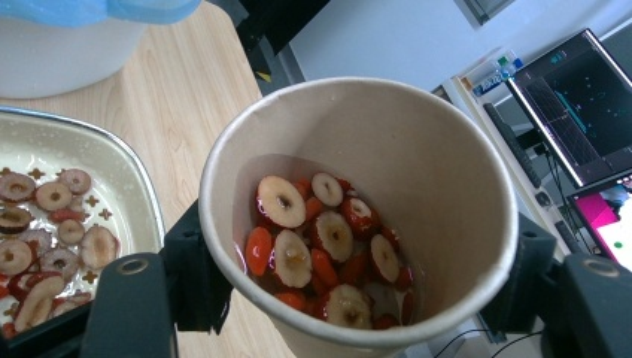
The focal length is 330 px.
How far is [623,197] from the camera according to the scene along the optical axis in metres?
1.299

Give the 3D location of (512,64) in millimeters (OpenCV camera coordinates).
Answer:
(818, -473, 1334)

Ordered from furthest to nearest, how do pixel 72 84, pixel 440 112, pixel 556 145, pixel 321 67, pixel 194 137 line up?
pixel 321 67 → pixel 556 145 → pixel 194 137 → pixel 72 84 → pixel 440 112

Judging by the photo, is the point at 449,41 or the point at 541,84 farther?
the point at 541,84

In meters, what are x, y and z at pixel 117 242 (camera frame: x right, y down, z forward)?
(-0.121, 0.039, 0.196)

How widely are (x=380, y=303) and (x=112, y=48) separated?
34.8 centimetres

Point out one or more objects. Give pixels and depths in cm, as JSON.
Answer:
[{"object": "cup", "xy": [358, 140], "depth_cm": 11.7}]

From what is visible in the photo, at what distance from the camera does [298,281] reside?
0.300ft

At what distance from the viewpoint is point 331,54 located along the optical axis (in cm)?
168.6

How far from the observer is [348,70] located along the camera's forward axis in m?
1.627

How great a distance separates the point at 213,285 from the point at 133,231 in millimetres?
159

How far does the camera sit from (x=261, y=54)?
1744 mm

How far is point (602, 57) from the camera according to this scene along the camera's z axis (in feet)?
4.461

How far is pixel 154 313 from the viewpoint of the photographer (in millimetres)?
52

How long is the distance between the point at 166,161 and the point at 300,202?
1.009 feet

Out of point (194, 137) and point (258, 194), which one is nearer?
point (258, 194)

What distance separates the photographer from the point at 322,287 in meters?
0.093

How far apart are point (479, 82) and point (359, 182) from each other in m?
1.489
